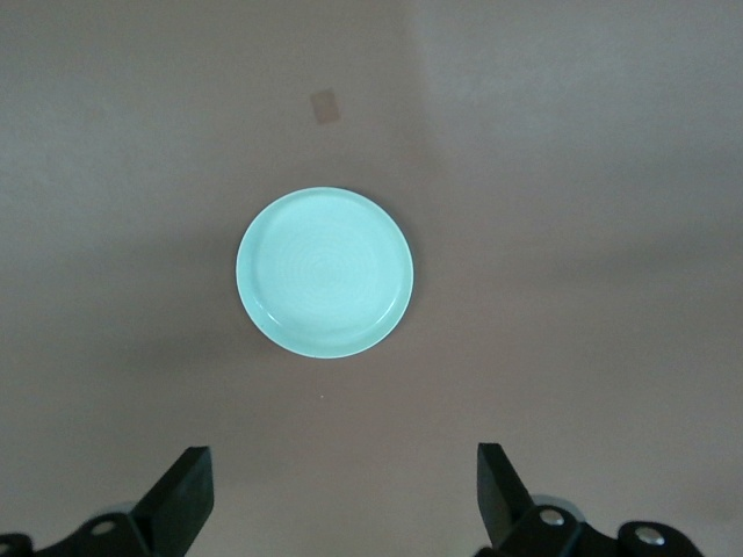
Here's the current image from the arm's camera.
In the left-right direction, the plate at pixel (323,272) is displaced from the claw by 0.046 m left.
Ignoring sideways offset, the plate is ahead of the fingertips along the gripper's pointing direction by 0.324 m.
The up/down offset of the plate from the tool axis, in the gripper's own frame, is 0.046 m up.
